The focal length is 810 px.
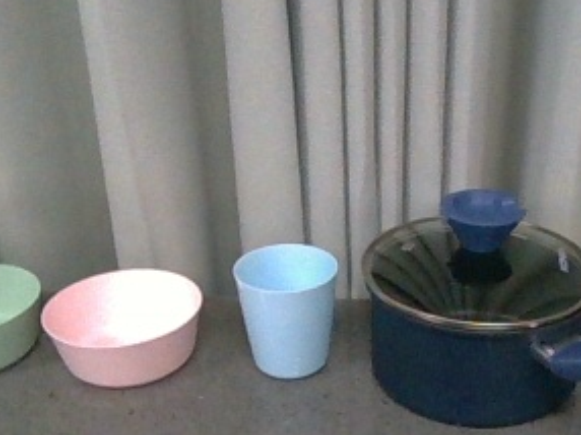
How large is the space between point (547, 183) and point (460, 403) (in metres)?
0.222

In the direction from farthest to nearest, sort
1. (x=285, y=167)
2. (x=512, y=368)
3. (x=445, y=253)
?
(x=285, y=167)
(x=445, y=253)
(x=512, y=368)

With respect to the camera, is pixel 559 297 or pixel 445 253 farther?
pixel 445 253

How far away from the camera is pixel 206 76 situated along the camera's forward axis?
2.212ft

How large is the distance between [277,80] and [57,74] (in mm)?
193

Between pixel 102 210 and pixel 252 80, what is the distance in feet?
0.678

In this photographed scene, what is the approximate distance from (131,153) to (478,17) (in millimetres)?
288

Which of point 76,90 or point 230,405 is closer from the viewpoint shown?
point 230,405

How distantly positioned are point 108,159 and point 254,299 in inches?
7.50

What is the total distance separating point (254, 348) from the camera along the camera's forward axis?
60.4cm

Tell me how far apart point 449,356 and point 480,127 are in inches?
8.18

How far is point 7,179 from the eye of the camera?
70.7cm

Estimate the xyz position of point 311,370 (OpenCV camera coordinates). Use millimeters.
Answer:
(16, 115, 602)

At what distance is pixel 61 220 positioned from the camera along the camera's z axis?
74.6cm

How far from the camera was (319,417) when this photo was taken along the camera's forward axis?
0.555 m

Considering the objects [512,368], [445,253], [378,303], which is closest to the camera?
[512,368]

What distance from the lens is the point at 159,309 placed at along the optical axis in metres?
0.674

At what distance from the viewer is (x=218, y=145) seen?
0.696 m

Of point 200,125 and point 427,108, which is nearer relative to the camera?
point 427,108

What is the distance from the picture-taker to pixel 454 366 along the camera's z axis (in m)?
0.518

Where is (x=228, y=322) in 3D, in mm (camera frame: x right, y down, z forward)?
(-51, 88, 682)

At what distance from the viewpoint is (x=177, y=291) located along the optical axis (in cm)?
66.9

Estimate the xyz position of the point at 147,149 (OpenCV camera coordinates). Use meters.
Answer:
(-0.112, -0.052, 0.670)
